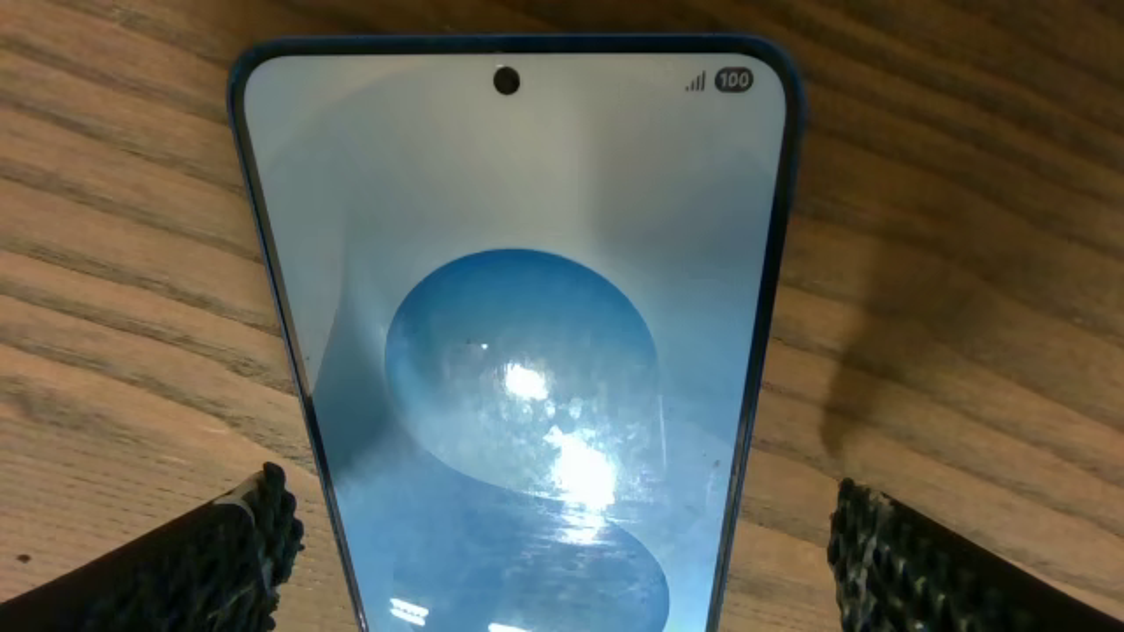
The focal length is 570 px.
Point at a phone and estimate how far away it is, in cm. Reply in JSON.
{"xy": [520, 190], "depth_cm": 7.8}
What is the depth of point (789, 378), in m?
0.100
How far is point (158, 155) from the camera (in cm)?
8.6
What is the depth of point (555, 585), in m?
0.110
